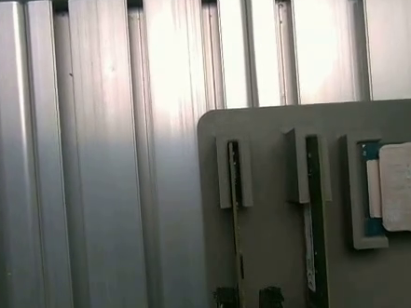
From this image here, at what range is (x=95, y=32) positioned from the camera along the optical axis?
0.204 meters

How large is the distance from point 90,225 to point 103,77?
3.13 inches

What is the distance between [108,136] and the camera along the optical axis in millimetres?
199

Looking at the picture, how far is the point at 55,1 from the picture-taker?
8.17 inches

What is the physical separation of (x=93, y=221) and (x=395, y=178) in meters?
0.155

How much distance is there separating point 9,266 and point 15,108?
0.085 meters

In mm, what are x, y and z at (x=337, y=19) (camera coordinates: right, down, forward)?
(72, -73, 201)

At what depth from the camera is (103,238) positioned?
195 mm

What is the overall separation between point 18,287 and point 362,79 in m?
0.216

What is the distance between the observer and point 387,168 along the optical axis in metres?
0.172

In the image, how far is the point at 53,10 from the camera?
0.684 feet

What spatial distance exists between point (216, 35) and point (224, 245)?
113 millimetres

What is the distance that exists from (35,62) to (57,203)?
0.250ft

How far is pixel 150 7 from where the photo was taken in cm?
20.4

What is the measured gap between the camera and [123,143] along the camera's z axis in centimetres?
19.9

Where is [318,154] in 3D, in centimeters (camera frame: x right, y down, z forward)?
(5.0, 0.0, 16.2)

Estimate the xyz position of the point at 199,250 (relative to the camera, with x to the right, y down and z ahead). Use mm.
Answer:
(-3, 51, 191)

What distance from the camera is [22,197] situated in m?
0.198
